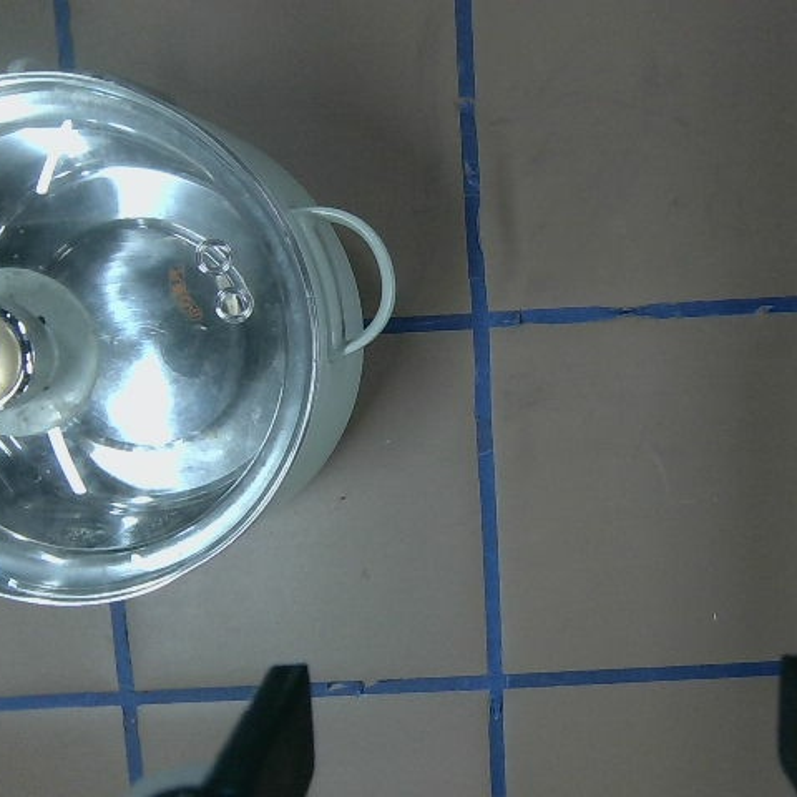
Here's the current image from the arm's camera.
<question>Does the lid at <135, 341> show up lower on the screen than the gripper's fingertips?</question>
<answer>No.</answer>
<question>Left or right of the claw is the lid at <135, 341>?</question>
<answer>Looks like left.</answer>
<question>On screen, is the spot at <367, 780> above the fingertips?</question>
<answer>No.</answer>
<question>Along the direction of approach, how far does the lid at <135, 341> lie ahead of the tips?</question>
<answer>Close to 10.8 inches.</answer>
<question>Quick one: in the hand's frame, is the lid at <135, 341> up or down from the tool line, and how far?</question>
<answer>Shift 2.6 inches up.</answer>
